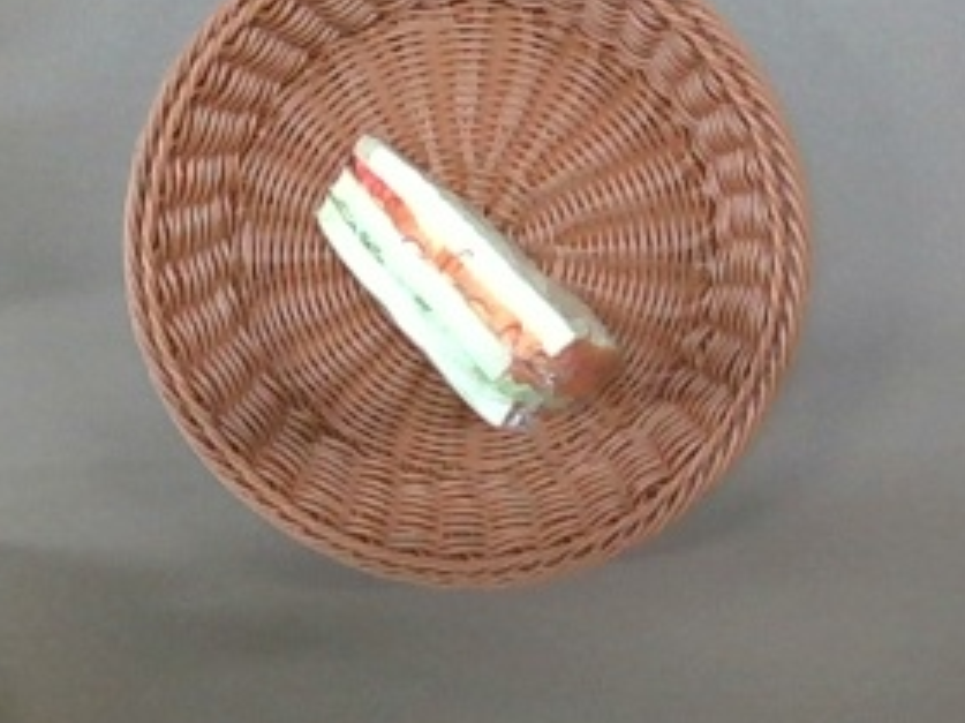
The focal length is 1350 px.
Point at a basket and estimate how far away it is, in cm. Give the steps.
Position in the image: (506, 43)
Edges: (183, 53), (753, 433)
Apparent size = sqrt((753 - 183)**2 + (433 - 53)**2) = 685 px
Physical size ~ 28.9 cm
Distance from the camera = focal length * physical size / apparent size = 1350 * 28.9 / 685 = 57.0 cm
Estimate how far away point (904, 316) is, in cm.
63.6
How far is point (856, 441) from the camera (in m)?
0.649
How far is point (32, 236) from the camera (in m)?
0.623
